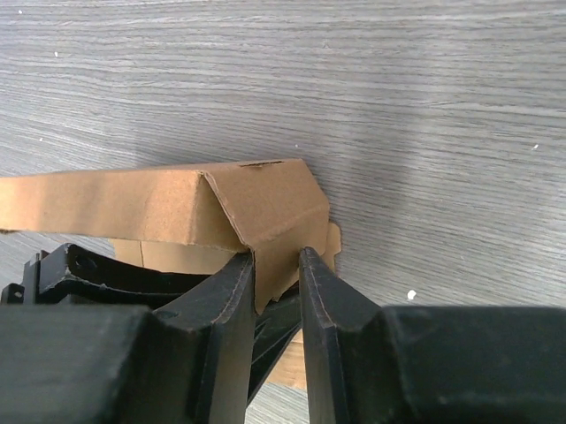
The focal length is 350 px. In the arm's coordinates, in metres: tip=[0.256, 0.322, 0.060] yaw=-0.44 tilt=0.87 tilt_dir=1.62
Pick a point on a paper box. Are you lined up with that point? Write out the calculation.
Paper box: at (133, 207)
Where the gripper would land if lowered straight down: (318, 235)
Error right in the image: about -0.031 m
Error up in the image: about 0.023 m
Image right, in the arm's axes = (cos(yaw), sin(yaw)) = (cos(-0.44), sin(-0.44)) = (0.905, -0.426)
Image up, in the arm's axes = (-sin(yaw), cos(yaw)) = (0.426, 0.905)
Move = error right * image right + error up * image up = -0.031 * (0.905, -0.426) + 0.023 * (0.426, 0.905) = (-0.018, 0.034) m
New position = tip + move = (0.256, 0.322) + (-0.018, 0.034) = (0.238, 0.356) m
Distance to move = sqrt((-0.018)^2 + 0.034^2) = 0.038 m
Lined up (within 0.02 m)? 0.038 >= 0.02, so no
